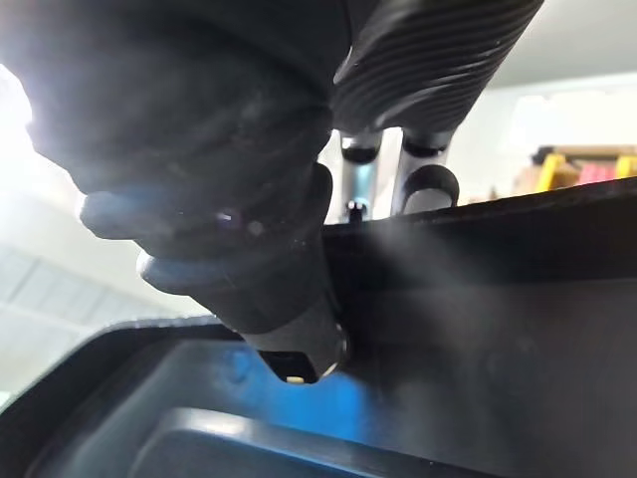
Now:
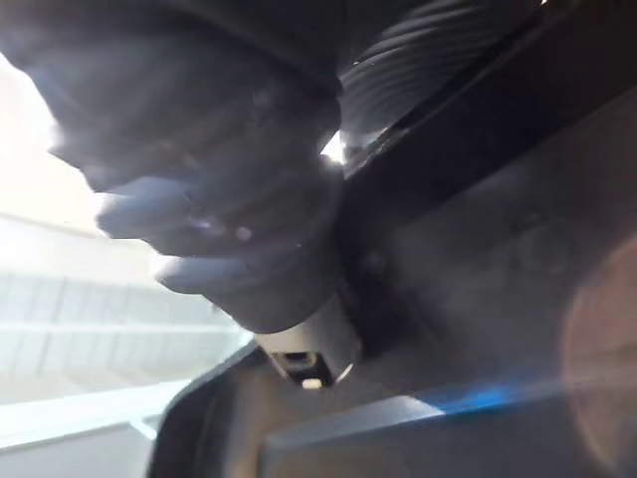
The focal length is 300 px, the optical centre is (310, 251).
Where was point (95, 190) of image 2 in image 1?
on the gripper
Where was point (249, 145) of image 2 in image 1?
on the gripper
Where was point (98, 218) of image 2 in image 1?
on the gripper
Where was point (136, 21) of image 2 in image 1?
on the gripper
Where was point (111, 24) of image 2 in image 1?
on the gripper
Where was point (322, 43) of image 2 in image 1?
on the gripper
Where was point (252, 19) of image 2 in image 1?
on the gripper
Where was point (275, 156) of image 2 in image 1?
on the gripper
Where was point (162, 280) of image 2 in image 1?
on the gripper
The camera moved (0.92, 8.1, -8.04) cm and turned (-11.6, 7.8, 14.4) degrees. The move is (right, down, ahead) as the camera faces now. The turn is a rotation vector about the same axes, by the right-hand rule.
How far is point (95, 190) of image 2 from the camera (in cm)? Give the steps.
Match in image 1: it moves with the camera, so can't triangulate
Depth by eye ≈ 6.3 cm
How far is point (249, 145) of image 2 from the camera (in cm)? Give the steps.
Match in image 1: it moves with the camera, so can't triangulate
Depth by eye ≈ 6.1 cm
